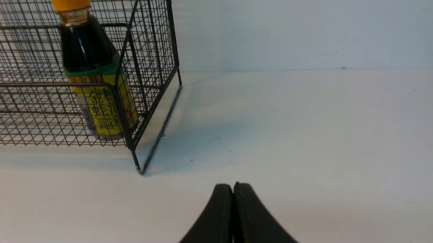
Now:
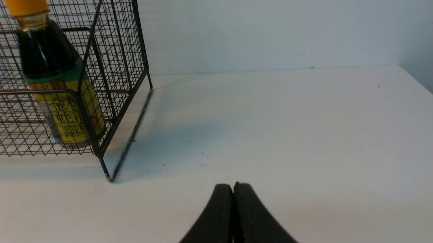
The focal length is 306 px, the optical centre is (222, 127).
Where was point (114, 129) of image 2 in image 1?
[146, 123]
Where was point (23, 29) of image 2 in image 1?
[66, 24]
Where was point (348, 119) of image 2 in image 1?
[382, 123]
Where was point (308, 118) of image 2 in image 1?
[339, 120]
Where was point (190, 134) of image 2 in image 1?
[218, 131]
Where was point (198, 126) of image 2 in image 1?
[226, 123]
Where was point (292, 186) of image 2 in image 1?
[321, 188]
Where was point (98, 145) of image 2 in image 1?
[131, 138]
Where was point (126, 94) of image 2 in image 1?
[158, 90]
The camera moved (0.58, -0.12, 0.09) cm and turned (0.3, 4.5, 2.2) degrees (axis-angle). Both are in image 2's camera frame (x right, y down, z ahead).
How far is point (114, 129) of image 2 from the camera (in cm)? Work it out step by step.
Match in image 1: (146, 123)
Lens distortion: small
Corrected for the turn = (146, 123) rotated by (-0.3, -4.5, -2.2) degrees = (120, 128)
Parallax in x = 120 - 114 = 6 px, too small to triangulate
Estimated depth ≈ 36.6 cm
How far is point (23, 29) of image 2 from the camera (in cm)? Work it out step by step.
Match in image 1: (66, 24)
Lens distortion: small
Corrected for the turn = (66, 24) rotated by (-0.3, -4.5, -2.2) degrees = (31, 28)
Parallax in x = 31 - 23 = 8 px, too small to triangulate
Estimated depth ≈ 27.2 cm
